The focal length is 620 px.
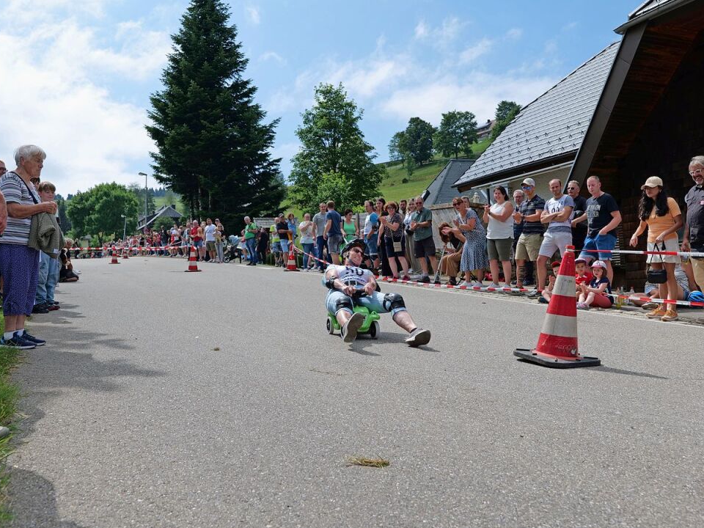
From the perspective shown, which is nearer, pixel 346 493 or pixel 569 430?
pixel 346 493

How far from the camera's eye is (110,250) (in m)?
53.7

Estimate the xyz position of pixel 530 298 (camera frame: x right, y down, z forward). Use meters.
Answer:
(3.21, 0.61, 11.18)

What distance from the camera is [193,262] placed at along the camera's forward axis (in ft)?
68.1

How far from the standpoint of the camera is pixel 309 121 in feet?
244

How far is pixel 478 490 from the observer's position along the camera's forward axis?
9.22ft

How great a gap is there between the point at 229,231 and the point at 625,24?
35984mm

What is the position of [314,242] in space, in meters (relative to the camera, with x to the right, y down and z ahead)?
(-1.21, -0.70, 19.96)

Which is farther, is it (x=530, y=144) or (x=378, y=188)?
(x=378, y=188)

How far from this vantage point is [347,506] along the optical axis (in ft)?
8.77

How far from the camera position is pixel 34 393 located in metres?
4.60

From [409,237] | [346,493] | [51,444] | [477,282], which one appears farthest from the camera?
[409,237]

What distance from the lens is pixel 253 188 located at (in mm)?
45730

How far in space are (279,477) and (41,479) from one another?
1.13 metres

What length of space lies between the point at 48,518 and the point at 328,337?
4674 millimetres

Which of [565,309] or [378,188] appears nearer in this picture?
[565,309]

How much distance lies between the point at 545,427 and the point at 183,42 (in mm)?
47922

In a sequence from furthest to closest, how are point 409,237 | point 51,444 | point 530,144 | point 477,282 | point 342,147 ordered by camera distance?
point 342,147 → point 530,144 → point 409,237 → point 477,282 → point 51,444

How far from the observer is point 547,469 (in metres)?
3.06

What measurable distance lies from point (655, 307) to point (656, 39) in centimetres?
557

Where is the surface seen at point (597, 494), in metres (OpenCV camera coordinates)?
(1.09, 1.02, 2.77)

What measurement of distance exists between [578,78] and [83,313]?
21.1m

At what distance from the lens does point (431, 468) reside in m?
3.09
